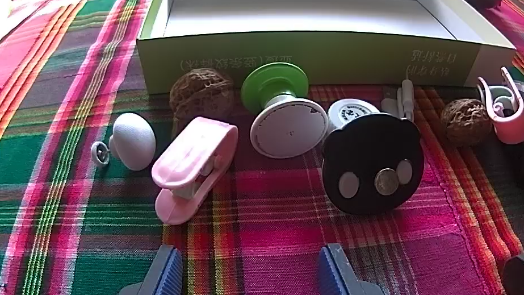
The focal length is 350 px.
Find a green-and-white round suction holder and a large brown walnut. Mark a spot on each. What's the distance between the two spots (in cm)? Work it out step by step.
Green-and-white round suction holder: at (282, 114), depth ≈ 14.0 cm
Large brown walnut: at (202, 97), depth ≈ 15.7 cm
Difference in the image plane ≈ 3.6 cm
Depth difference = 15.7 − 14.0 = 1.7 cm
Total distance = √(difference in the image plane² + depth difference²) = √(3.6² + 1.7²) = 4.0 cm
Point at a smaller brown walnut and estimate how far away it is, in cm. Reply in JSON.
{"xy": [466, 120], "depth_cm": 15.1}
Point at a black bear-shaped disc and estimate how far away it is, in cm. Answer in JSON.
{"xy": [373, 170], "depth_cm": 13.3}
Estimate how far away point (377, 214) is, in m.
0.139
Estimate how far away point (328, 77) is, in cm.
19.1
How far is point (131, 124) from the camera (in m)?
0.144
